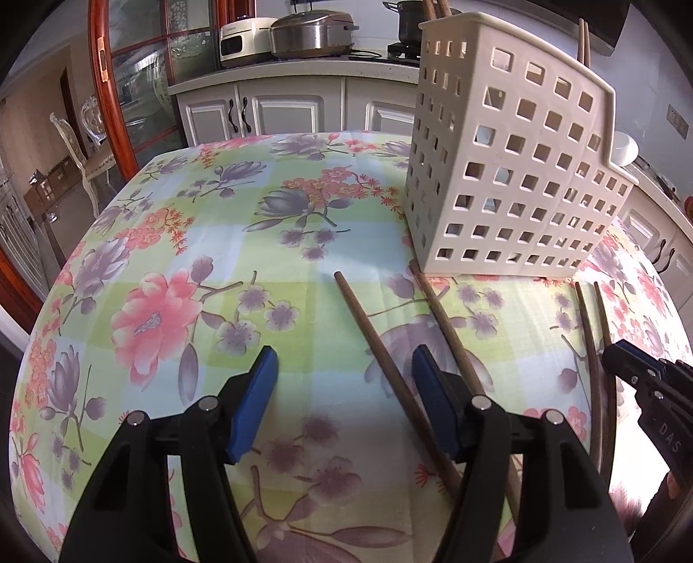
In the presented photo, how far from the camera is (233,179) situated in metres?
0.24

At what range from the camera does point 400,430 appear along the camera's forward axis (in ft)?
0.35

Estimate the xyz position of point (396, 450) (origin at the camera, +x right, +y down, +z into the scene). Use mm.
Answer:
(23, 74, 101)

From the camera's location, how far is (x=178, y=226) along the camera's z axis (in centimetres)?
19.7

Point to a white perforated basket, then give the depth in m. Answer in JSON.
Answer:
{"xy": [511, 173], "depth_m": 0.101}

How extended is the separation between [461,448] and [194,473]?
70 millimetres

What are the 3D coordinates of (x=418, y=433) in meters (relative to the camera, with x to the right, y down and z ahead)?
(0.033, 0.068, 0.106)

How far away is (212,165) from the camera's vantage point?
27.3 cm

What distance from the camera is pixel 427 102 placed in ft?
0.40

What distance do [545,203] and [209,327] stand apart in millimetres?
201

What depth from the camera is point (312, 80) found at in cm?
54.9

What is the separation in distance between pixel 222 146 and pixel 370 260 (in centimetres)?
29.8

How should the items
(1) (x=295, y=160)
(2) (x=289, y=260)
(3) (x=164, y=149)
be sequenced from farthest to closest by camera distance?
(3) (x=164, y=149)
(1) (x=295, y=160)
(2) (x=289, y=260)

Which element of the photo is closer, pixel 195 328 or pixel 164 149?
pixel 195 328

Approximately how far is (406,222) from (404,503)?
18.5 cm

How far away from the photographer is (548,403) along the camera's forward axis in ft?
0.36

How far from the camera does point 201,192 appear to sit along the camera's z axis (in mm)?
231

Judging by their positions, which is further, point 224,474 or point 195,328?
point 195,328
